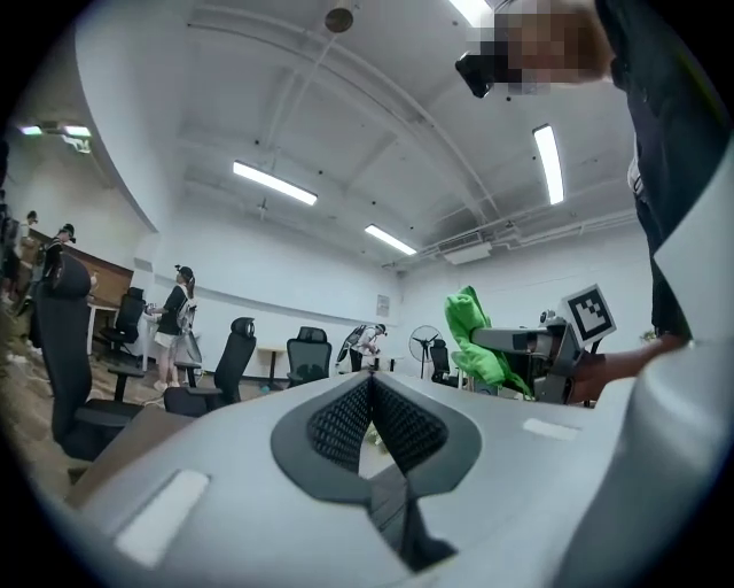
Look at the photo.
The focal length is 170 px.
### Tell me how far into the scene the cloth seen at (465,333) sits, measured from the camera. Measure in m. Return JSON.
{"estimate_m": 0.22}

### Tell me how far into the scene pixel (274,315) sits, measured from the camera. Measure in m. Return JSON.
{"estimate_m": 2.98}

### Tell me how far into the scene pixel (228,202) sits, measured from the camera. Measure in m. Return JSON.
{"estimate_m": 2.48}

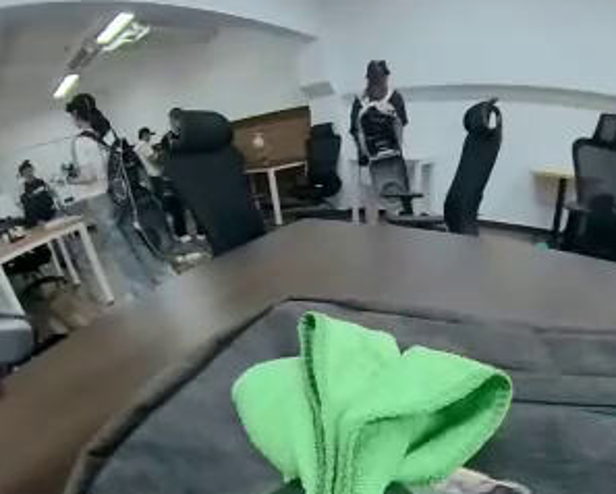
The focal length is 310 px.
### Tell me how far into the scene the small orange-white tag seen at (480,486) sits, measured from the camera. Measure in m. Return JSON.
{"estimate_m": 0.11}

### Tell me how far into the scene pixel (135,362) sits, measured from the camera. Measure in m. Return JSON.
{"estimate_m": 0.34}

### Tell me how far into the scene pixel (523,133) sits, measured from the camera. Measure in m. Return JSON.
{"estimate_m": 2.61}

